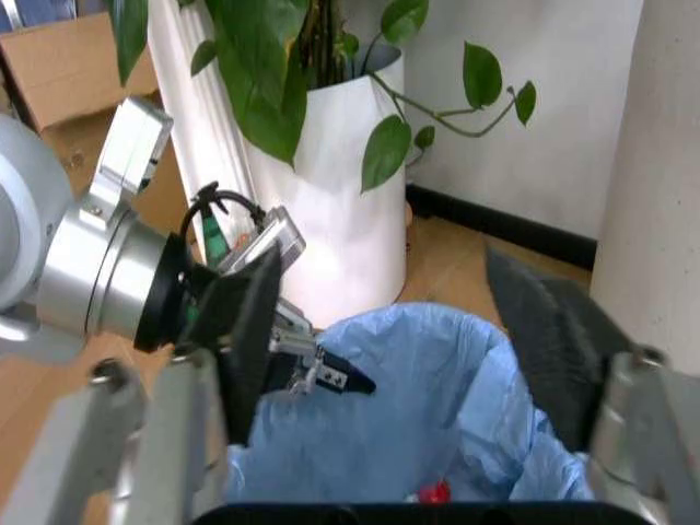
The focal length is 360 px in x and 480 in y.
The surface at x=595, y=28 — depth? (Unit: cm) It's roughly 66.3 cm from the lens.
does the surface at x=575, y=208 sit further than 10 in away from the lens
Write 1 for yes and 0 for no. 1
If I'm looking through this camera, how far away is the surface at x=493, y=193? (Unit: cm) Its depth is about 92.6 cm.
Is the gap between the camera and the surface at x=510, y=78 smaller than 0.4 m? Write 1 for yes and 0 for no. 0
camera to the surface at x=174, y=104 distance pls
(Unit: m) About 0.866 m.
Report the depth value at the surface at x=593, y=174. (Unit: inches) About 29.3 in.
